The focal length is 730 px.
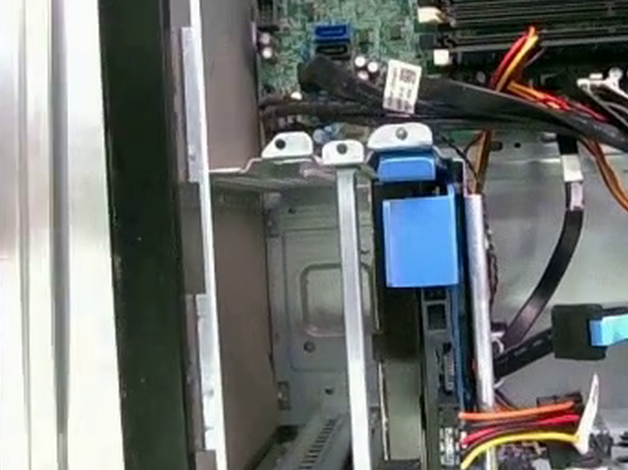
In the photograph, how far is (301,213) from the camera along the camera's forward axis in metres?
0.372

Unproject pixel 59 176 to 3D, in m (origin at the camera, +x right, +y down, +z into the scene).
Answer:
(-0.132, -0.031, 0.400)

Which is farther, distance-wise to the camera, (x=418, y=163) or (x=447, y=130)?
(x=447, y=130)

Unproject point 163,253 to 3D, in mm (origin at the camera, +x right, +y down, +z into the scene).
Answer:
(-40, 5, 208)

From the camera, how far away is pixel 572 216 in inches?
11.49

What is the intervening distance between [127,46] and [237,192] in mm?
120

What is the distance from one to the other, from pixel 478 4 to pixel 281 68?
100 mm

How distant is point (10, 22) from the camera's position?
40.4 centimetres

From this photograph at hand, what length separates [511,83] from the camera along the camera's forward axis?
30.2 cm

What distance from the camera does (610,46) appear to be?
310 mm

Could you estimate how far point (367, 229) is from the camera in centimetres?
21.9

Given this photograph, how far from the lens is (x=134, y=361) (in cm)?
21.0

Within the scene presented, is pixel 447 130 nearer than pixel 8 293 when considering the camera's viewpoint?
Yes

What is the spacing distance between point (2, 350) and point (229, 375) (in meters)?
0.174

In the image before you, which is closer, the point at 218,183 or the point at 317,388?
the point at 218,183

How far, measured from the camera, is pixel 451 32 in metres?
0.338

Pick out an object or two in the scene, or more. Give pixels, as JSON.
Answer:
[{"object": "red-and-yellow wire", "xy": [528, 425]}]

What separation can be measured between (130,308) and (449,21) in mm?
206
